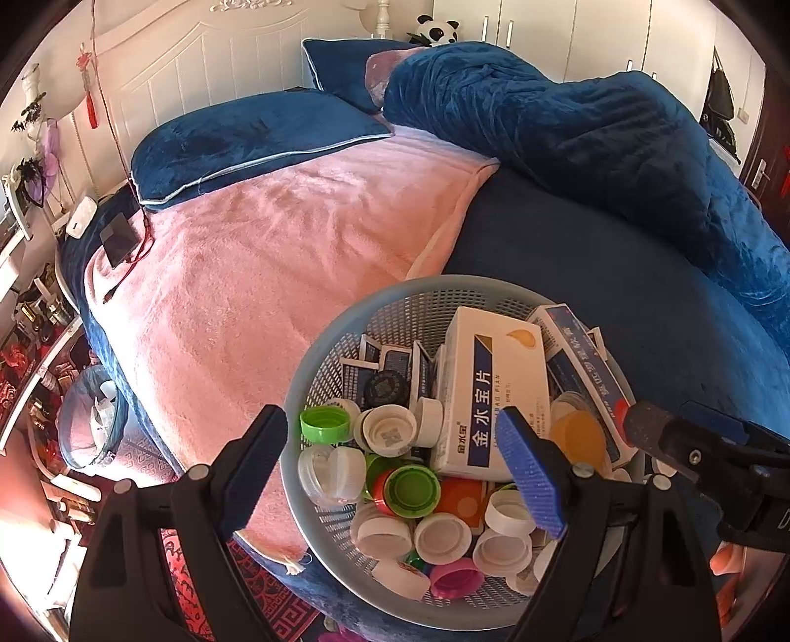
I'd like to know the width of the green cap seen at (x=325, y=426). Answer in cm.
3.0 centimeters
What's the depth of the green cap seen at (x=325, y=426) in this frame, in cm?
16.2 centimeters
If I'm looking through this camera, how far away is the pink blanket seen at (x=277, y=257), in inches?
14.4 inches
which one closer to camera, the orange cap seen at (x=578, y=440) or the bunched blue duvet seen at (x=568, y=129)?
the orange cap
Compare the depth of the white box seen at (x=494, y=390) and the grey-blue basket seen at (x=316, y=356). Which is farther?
the grey-blue basket
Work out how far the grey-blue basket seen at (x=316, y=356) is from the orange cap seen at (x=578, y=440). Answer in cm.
17.1 centimeters
